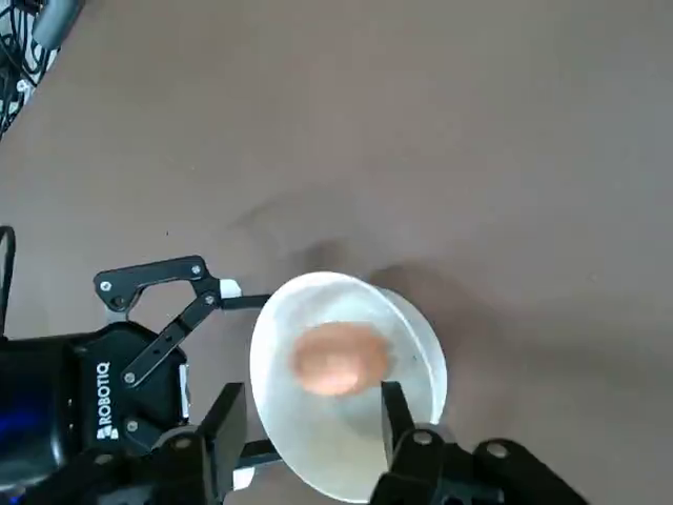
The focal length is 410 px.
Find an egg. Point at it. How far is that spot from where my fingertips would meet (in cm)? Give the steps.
Where the fingertips would meet: pixel (315, 397), depth ≈ 15.6 cm
Egg: pixel (337, 359), depth ≈ 21.5 cm
Ahead = object depth - fingertip depth = 21.5 - 15.6 = 5.9 cm
Right of the fingertips ≈ 0.8 cm
Down from the fingertips ≈ 0.1 cm
Total distance = √(ahead² + right² + down²) = √(5.9² + 0.8² + 0.1²) = 6.0 cm
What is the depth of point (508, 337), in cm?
19.9
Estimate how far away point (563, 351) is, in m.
0.185
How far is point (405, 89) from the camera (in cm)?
23.3
